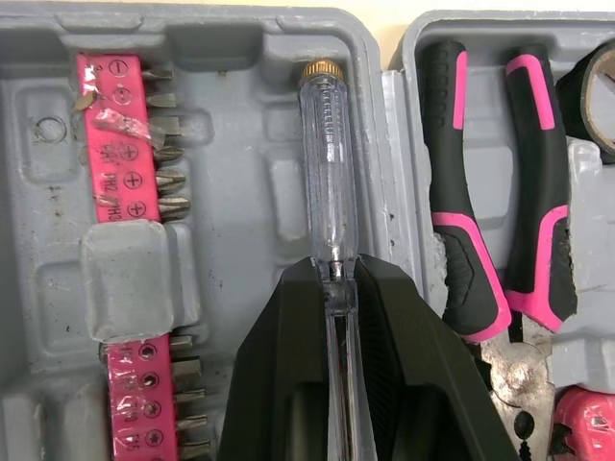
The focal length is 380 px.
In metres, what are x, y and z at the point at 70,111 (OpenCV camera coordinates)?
(-0.071, -0.036, 0.110)

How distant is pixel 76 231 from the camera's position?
0.356 feet

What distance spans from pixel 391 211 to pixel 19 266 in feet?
0.35

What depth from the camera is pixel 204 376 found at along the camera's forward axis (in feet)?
0.36

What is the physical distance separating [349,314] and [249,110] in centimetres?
6.9

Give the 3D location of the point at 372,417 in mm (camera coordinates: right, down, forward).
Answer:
(13, 38, 77)

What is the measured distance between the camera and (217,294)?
11.2 centimetres

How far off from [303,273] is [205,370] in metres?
0.05

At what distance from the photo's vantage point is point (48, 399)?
10.0cm

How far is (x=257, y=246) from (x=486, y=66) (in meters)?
0.10

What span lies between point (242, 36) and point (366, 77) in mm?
38

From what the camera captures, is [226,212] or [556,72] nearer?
[226,212]

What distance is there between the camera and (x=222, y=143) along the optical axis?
115 mm

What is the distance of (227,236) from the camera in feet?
0.37

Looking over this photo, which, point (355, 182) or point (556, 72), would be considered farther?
point (556, 72)

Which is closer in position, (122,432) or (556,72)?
(122,432)

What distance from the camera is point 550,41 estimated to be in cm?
12.9

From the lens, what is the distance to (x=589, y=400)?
0.13 metres

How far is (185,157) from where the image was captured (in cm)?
11.3

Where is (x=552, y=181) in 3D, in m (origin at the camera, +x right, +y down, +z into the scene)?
(0.083, -0.018, 0.127)

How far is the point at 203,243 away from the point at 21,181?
0.05 metres
